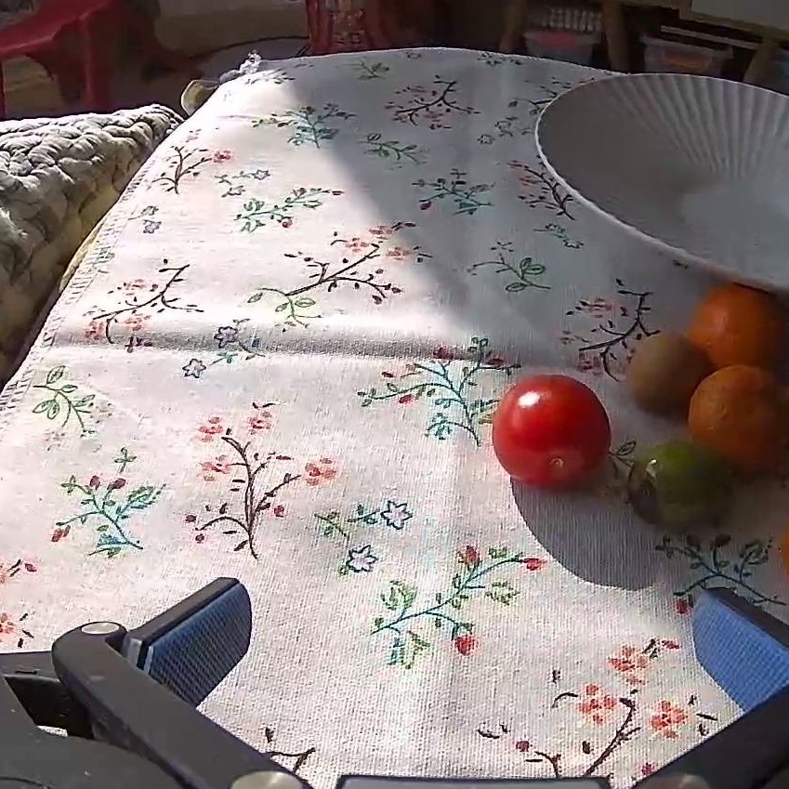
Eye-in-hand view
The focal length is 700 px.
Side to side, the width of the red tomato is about 35 millimetres.
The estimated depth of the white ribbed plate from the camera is 332 millimetres.
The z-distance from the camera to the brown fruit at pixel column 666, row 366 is 229 millimetres.
